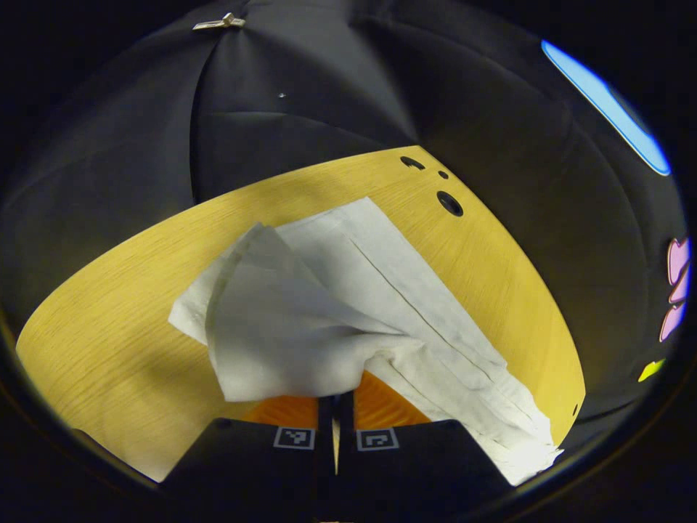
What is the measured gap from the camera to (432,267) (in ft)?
0.70

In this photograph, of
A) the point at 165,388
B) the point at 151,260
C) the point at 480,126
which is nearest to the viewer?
the point at 165,388

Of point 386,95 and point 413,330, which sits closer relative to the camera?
point 413,330

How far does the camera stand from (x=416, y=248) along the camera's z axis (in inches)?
8.65

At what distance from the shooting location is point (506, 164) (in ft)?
0.94

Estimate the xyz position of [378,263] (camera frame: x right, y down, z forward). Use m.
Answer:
(0.025, 0.002, 0.194)

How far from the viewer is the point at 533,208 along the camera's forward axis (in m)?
0.30

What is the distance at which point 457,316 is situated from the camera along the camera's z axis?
19.6 cm

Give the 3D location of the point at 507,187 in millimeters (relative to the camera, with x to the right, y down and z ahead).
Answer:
(275, -145, 315)

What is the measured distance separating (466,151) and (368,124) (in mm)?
189

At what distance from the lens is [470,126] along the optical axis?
0.28 meters

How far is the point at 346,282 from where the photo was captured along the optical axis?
17.3cm

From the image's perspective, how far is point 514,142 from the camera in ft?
0.80

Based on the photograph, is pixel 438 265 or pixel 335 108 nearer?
pixel 438 265

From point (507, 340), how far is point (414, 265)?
0.512 ft

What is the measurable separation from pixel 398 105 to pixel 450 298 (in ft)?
1.28

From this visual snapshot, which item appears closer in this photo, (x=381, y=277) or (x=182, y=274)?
(x=182, y=274)

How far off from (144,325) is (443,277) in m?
0.25

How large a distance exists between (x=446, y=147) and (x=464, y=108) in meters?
0.10

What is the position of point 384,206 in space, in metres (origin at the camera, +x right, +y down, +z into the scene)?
(0.038, -0.065, 0.233)

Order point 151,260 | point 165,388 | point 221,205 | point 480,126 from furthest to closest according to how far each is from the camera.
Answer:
point 480,126
point 221,205
point 151,260
point 165,388

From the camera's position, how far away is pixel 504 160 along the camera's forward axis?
283 mm

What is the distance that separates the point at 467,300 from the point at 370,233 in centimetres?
12.5
